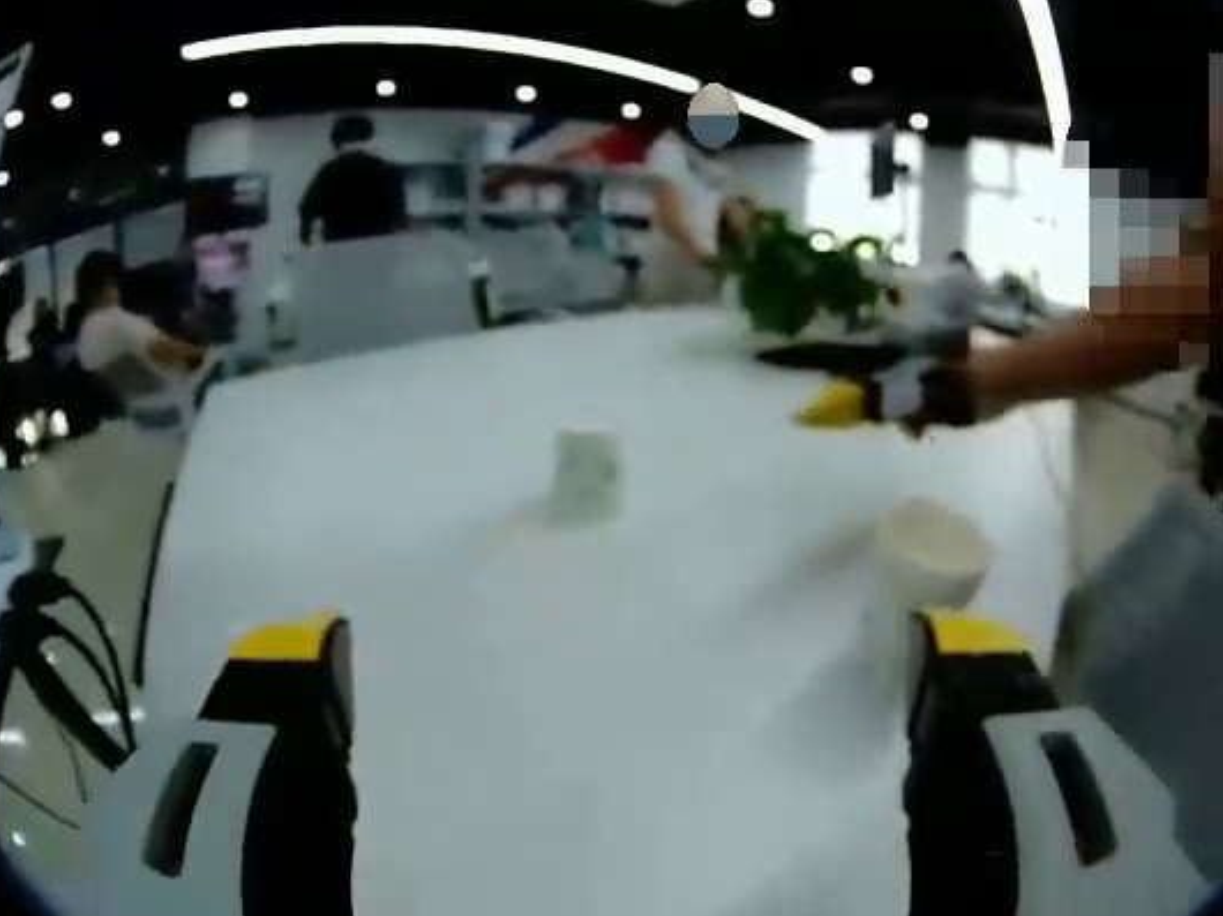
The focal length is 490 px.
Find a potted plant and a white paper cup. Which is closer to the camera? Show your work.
Potted plant: pixel (804, 275), depth: about 79.3 cm
White paper cup: pixel (584, 471), depth: about 41.7 cm
Depths: 41.7 < 79.3
Closer to the camera: white paper cup
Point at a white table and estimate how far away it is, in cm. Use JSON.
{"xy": [400, 538], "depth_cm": 38.8}
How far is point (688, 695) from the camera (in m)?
0.251
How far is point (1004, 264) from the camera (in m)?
3.764
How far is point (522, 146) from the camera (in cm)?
508.8
